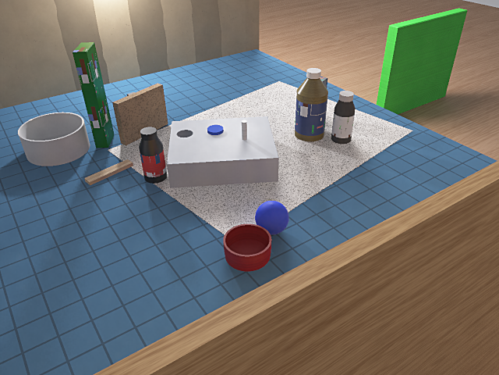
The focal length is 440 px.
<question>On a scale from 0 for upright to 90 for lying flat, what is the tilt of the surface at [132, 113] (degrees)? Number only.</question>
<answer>0</answer>
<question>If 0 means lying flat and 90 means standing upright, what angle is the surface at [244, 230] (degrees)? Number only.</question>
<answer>89</answer>
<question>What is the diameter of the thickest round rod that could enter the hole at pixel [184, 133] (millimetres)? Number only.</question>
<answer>34</answer>
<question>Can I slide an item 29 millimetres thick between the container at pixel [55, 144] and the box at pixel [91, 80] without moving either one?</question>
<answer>no</answer>
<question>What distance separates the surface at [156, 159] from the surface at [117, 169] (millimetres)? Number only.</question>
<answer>110</answer>
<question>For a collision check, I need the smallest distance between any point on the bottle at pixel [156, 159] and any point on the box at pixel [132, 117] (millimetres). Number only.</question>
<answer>132</answer>
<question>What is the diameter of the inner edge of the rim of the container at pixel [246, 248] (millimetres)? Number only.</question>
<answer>69</answer>
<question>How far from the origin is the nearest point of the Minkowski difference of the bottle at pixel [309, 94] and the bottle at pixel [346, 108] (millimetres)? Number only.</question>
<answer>17</answer>
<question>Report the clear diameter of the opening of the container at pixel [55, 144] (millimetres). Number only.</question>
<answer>128</answer>
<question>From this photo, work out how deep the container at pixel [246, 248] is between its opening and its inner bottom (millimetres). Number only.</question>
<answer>30</answer>
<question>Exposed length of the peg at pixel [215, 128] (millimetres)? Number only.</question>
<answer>7</answer>
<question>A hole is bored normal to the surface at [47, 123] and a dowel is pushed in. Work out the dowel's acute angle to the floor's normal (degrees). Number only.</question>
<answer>90</answer>
